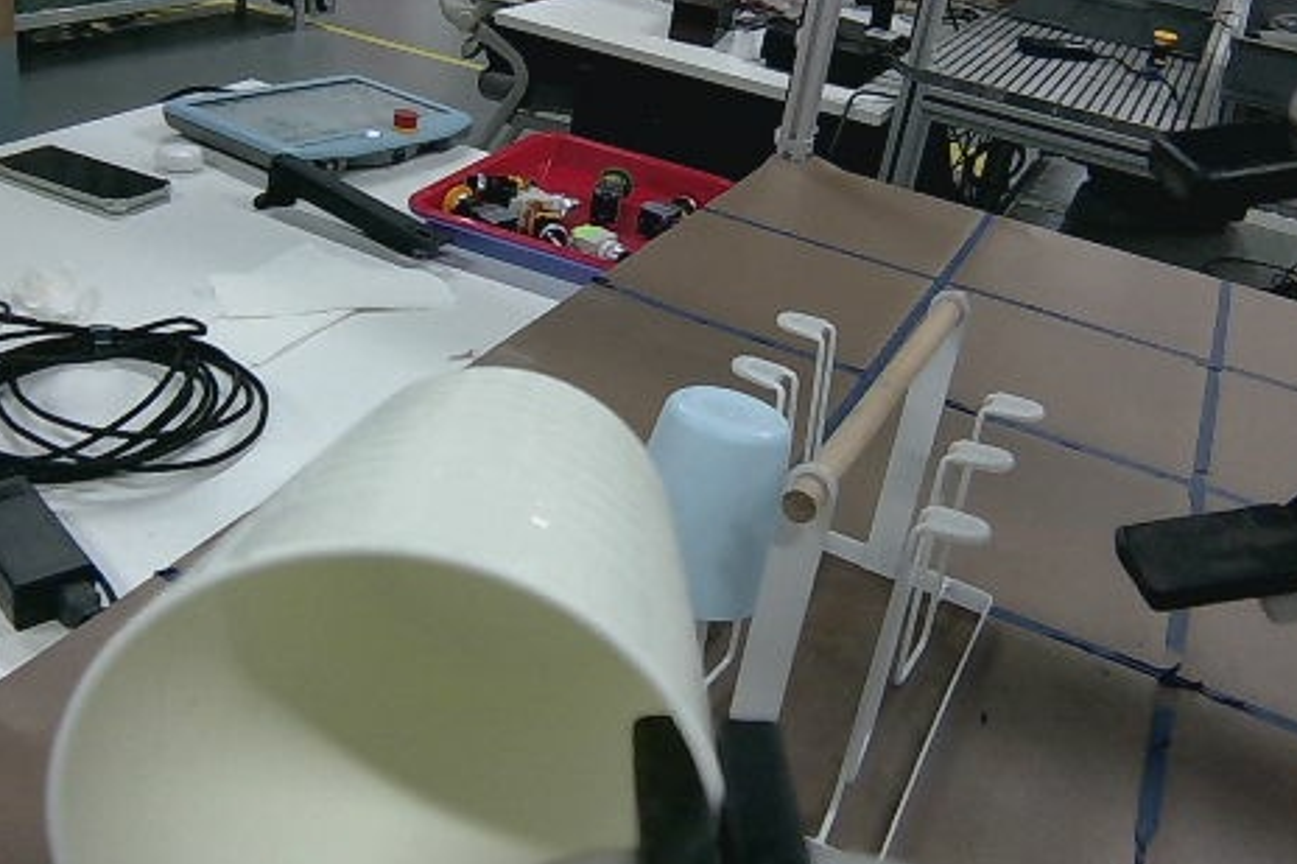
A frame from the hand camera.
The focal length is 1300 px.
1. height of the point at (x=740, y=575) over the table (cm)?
9.9 cm
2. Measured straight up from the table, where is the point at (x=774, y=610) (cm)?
11.6 cm
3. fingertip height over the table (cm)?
30.6 cm
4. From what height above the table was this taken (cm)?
42.5 cm
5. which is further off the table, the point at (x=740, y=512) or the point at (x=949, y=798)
the point at (x=740, y=512)
